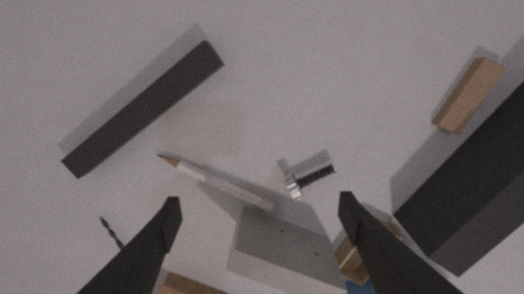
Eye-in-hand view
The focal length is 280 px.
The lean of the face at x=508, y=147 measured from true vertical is 0°.
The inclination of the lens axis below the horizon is 75°.
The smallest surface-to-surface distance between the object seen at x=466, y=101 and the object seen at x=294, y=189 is 9.7 centimeters.
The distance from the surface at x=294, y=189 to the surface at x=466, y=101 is 16.6 centimeters.
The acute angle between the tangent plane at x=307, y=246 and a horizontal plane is 90°.
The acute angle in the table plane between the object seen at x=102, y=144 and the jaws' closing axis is 34°.
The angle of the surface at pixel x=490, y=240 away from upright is 90°.
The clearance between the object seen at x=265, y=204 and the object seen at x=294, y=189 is 2.4 centimeters.
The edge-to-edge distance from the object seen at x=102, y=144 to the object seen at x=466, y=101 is 19.9 centimeters.
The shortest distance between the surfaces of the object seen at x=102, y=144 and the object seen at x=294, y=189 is 11.6 centimeters.
